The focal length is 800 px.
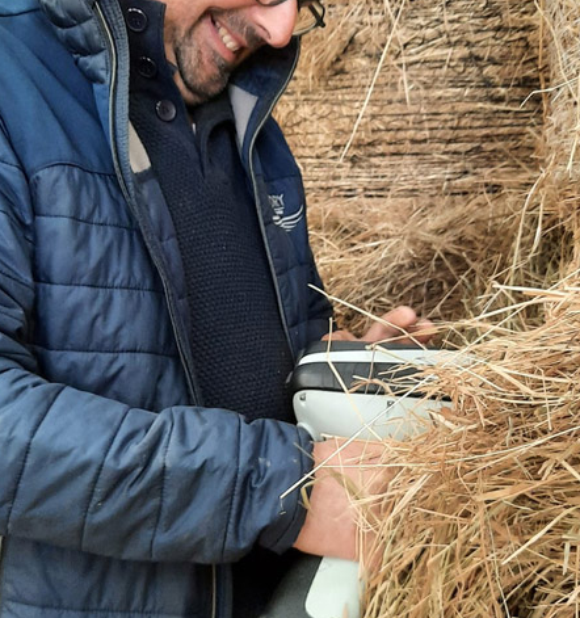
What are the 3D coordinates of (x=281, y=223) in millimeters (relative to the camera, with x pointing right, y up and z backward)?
(-11, 115, -1068)

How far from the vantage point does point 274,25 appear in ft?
3.08

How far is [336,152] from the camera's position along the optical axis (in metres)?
1.68

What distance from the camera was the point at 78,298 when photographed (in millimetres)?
754

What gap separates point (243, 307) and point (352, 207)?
0.77 m

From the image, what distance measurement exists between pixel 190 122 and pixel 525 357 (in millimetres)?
586

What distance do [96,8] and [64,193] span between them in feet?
0.66

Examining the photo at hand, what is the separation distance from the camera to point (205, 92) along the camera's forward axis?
3.26 ft

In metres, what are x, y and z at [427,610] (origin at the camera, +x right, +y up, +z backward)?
(0.11, -0.24, -0.64)

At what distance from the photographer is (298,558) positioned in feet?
2.73

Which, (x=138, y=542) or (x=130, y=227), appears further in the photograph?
(x=130, y=227)

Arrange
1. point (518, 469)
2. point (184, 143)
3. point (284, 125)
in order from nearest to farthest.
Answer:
point (518, 469) < point (184, 143) < point (284, 125)

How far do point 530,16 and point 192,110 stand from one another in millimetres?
735

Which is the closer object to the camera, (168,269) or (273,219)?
(168,269)

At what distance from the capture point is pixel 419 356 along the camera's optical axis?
711mm

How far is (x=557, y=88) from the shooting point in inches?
39.3

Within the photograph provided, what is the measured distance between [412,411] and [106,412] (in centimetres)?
25

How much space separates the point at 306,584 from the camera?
2.56 feet

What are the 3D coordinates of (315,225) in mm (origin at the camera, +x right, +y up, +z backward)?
(56, 181, -1695)

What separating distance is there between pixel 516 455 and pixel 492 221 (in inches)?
37.3

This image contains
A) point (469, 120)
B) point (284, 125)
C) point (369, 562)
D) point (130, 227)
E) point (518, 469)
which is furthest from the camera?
point (284, 125)

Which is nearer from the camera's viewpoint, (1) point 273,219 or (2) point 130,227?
(2) point 130,227

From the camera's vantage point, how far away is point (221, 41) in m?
0.96
